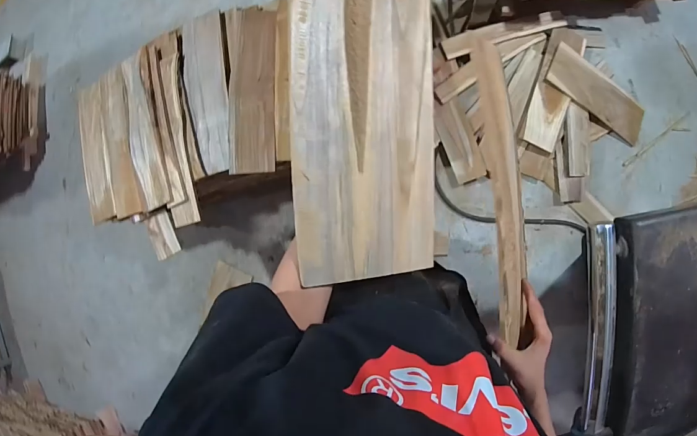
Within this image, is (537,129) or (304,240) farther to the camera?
(537,129)

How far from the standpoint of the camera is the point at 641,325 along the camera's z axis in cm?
47.7

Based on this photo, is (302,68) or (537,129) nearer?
(302,68)

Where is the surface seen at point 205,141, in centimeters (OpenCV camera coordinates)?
(-40.3, -20.7, 100.4)

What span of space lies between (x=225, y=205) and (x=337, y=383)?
1405 mm

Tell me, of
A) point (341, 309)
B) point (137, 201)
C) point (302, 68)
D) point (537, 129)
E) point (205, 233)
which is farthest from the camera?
point (205, 233)

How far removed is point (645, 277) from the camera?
0.475 meters

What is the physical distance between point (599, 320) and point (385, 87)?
0.499 meters

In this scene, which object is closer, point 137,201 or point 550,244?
point 137,201

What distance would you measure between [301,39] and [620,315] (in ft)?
2.117

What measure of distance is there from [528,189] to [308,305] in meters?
1.157

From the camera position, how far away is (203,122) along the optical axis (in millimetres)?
1003

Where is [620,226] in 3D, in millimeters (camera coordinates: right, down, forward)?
(454, 25, 521)

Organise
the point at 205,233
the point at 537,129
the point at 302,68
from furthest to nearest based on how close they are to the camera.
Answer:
the point at 205,233 → the point at 537,129 → the point at 302,68

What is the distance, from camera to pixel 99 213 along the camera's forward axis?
1109 mm

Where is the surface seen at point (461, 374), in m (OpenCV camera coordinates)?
(0.098, 0.142, 0.311)

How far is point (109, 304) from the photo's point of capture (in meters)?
1.608

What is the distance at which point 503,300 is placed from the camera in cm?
48.0

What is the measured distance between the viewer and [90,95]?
108.4 centimetres

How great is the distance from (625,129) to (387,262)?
1.346 metres

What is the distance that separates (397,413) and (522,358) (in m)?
0.333

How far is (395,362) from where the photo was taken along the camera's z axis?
320 mm

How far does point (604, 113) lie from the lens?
1.188 metres
